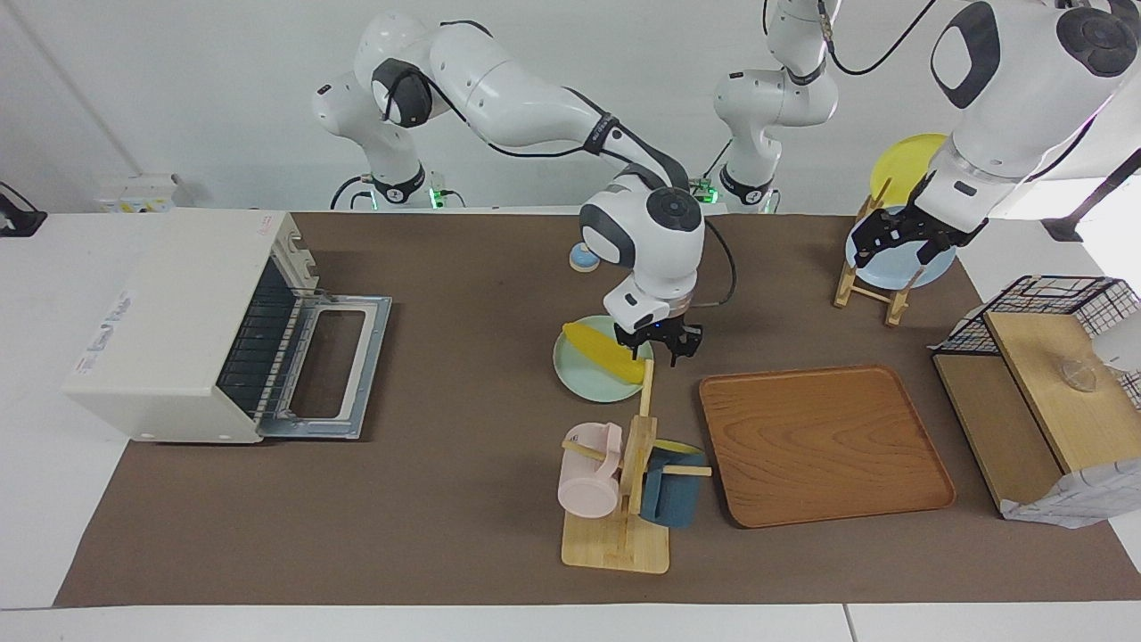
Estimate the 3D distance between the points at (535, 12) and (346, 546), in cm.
136.5
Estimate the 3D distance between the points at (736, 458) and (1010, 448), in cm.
46.4
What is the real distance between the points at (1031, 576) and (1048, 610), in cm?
4.5
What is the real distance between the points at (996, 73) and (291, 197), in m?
2.006
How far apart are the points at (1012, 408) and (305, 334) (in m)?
1.263
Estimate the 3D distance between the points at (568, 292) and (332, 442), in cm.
51.4
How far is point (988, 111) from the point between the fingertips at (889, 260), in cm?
26.9
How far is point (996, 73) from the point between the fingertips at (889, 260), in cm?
29.0
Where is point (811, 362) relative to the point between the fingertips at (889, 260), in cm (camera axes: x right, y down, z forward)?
0.0, 16.2, 24.9
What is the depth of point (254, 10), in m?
1.440
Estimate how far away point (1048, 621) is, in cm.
78.6
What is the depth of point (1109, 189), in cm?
116.3
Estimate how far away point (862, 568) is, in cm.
81.7
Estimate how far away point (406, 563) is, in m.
0.812
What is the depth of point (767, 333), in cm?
106.1
